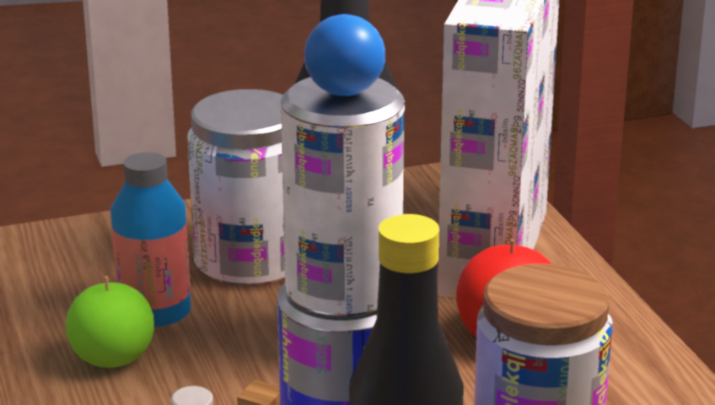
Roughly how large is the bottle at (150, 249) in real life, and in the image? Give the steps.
Actual span ≈ 12.7 cm
Opposite edges: (144, 152), (155, 327)
Span in the image = sqrt((155 - 144)^2 + (327 - 152)^2) = 175 px
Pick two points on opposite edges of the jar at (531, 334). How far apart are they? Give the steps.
Actual span ≈ 7.9 cm
Opposite edges: (477, 334), (611, 334)
Span in the image = 611 - 477 = 134 px
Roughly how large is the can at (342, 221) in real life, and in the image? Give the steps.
Actual span ≈ 12.3 cm
Opposite edges: (342, 96), (342, 317)
Span in the image = 317 - 96 = 221 px
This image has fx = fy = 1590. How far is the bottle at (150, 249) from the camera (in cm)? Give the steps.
Depth = focal length * actual span / span in the image = 1590 * 12.7 / 175 = 115.4 cm
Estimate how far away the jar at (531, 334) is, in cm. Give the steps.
Depth = focal length * actual span / span in the image = 1590 * 7.9 / 134 = 93.7 cm
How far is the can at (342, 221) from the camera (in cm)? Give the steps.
Depth = focal length * actual span / span in the image = 1590 * 12.3 / 221 = 88.5 cm
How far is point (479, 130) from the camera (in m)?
1.12
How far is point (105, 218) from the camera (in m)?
1.30
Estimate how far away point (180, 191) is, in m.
3.36
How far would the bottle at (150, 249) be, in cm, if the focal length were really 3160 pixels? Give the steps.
Depth = focal length * actual span / span in the image = 3160 * 12.7 / 175 = 229.3 cm
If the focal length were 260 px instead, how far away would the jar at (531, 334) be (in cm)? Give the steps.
Depth = focal length * actual span / span in the image = 260 * 7.9 / 134 = 15.3 cm
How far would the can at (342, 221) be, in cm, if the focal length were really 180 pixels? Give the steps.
Depth = focal length * actual span / span in the image = 180 * 12.3 / 221 = 10.0 cm
